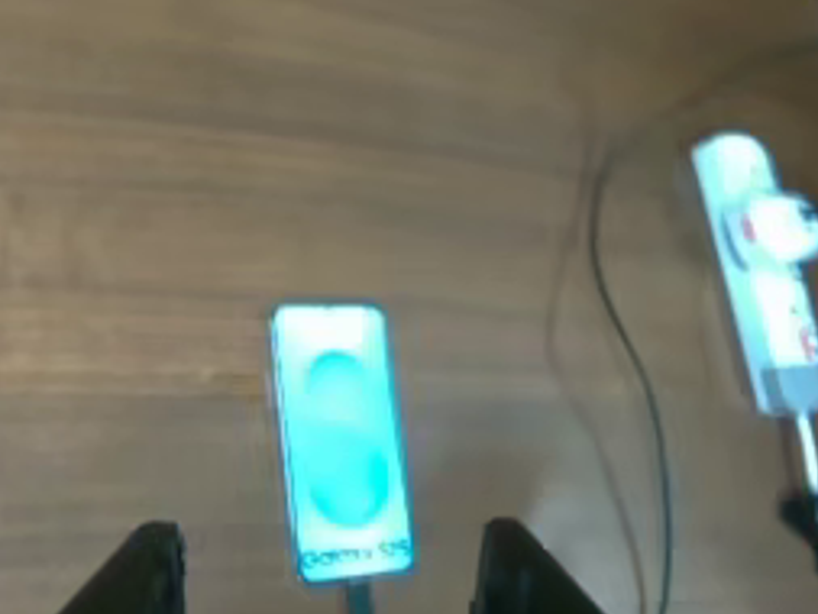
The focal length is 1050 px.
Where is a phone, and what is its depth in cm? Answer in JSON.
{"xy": [331, 357], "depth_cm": 57.6}
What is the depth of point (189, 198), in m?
0.57
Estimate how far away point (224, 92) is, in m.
0.61
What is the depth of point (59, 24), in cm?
57.2
